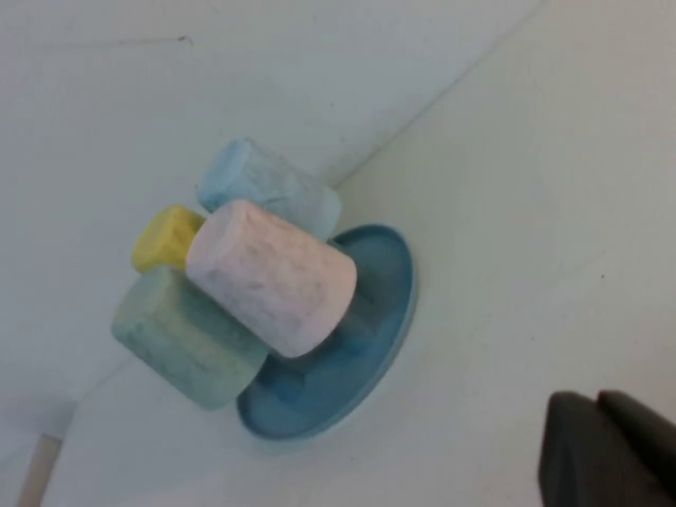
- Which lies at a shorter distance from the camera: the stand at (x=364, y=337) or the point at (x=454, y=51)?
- the stand at (x=364, y=337)
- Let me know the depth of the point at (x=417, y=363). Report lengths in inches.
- I'd estimate 16.0 inches.
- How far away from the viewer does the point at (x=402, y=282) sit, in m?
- Roughly 0.464 meters.
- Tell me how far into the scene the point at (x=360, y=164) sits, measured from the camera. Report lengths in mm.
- The depth is 628 millimeters.
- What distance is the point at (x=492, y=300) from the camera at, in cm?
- It's about 39.1 centimeters away.
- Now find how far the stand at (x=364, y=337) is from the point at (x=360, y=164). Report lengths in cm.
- It comes to 23.5 centimeters.
